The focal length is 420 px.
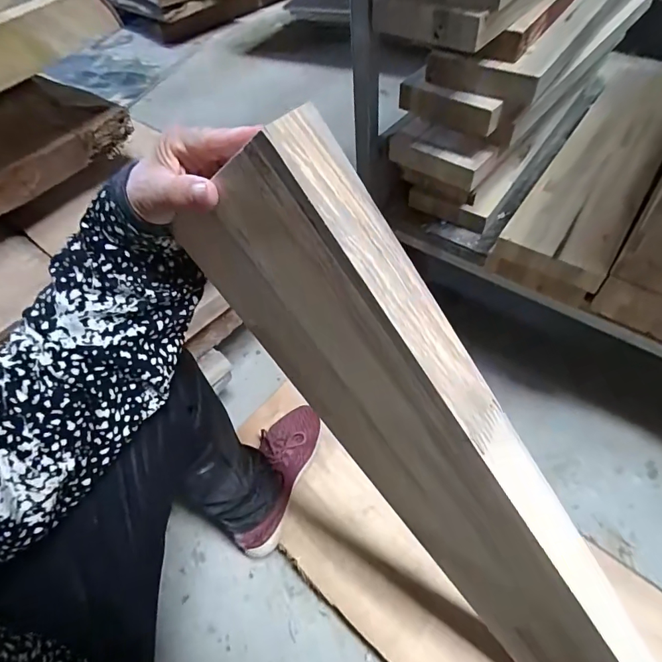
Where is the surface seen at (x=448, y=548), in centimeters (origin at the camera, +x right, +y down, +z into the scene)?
(9.9, 18.3, 36.3)

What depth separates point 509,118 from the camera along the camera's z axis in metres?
0.585

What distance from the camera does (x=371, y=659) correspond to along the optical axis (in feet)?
1.911

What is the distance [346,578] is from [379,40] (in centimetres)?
78.6

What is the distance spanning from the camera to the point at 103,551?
12.66 inches

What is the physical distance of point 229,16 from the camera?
7.027 ft

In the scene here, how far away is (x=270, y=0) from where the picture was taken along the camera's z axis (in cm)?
219.8

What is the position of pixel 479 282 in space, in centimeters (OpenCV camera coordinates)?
(29.3, -9.8, 82.0)

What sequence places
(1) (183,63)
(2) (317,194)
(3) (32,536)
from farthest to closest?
(1) (183,63), (3) (32,536), (2) (317,194)

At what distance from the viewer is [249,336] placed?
2.968 ft

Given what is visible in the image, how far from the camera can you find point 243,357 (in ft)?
2.907

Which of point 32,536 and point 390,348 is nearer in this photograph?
point 390,348

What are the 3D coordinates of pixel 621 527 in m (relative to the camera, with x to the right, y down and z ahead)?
(0.448, 0.302, 0.661)

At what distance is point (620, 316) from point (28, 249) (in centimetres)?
79.7

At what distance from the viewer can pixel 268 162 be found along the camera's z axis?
18.6 centimetres

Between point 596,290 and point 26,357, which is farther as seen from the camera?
point 596,290

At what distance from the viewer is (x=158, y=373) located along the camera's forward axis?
311mm

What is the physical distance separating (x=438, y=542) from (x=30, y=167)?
1.927 ft

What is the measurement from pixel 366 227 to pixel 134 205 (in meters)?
0.143

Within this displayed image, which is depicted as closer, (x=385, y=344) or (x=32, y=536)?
(x=385, y=344)

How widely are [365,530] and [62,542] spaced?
43.1cm

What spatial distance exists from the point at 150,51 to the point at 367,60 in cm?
192.7

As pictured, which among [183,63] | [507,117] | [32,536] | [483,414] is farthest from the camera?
[183,63]
